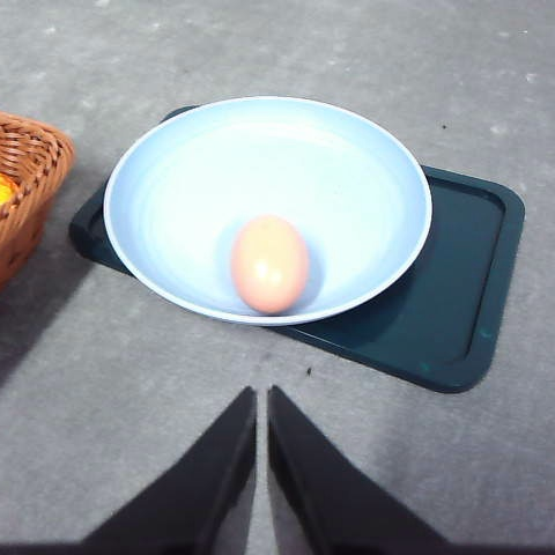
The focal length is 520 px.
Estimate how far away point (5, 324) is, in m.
0.30
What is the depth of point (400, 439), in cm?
25.9
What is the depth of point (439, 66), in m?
0.46
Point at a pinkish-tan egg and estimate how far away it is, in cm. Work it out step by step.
Position in the image: (268, 251)
Edge pixels: (231, 264), (308, 264)
Span in pixels = 308 - 231 = 77 px
Real span ~ 4.1 cm
Distance = focal length * real span / span in pixels = 520 * 4.1 / 77 = 27.7 cm
